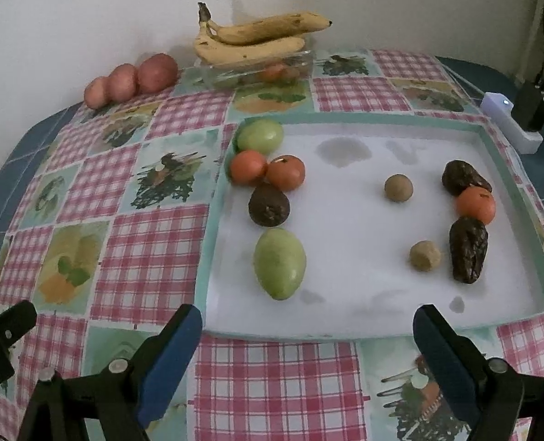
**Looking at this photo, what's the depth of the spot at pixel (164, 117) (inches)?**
Roughly 15.5 inches

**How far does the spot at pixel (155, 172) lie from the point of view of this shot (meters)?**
Roughly 0.330 meters

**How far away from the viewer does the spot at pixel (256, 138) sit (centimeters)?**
Roughly 27.9 centimeters

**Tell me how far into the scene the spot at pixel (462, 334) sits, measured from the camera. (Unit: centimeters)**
Roughly 17.0 centimeters

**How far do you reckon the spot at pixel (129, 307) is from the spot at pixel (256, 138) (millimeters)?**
Roughly 206 millimeters

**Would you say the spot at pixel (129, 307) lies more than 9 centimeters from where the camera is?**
Yep

